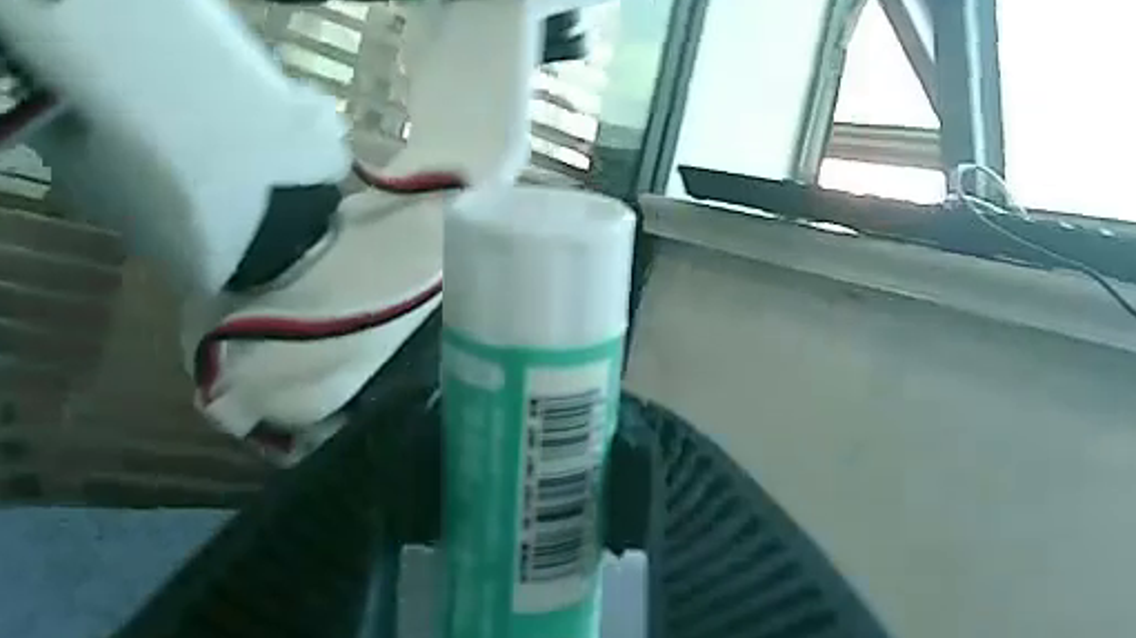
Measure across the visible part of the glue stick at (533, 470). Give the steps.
Physical size ~ 1.9 cm
Endpoints: (444, 468), (604, 473)
Size in pixels = sqrt((604 - 444)**2 + (473 - 468)**2) = 160 px
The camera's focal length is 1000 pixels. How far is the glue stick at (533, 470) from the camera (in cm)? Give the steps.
Depth = focal length * physical size / size in pixels = 1000 * 1.9 / 160 = 11.9 cm
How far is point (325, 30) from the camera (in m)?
0.703
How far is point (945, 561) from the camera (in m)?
0.566
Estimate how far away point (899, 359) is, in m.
0.615
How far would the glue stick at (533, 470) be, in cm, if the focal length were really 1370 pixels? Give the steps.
Depth = focal length * physical size / size in pixels = 1370 * 1.9 / 160 = 16.3 cm
